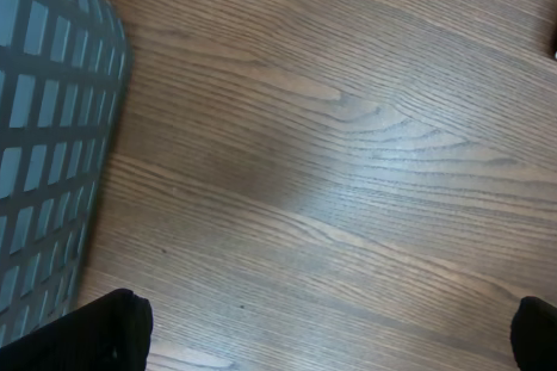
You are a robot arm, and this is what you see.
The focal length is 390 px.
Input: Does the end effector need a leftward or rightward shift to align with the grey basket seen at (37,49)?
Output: Left.
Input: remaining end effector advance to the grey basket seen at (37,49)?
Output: 12.4 centimeters.
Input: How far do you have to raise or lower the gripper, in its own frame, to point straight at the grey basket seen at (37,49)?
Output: Up by 4.5 centimeters.
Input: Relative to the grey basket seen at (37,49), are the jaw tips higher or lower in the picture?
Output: Lower.
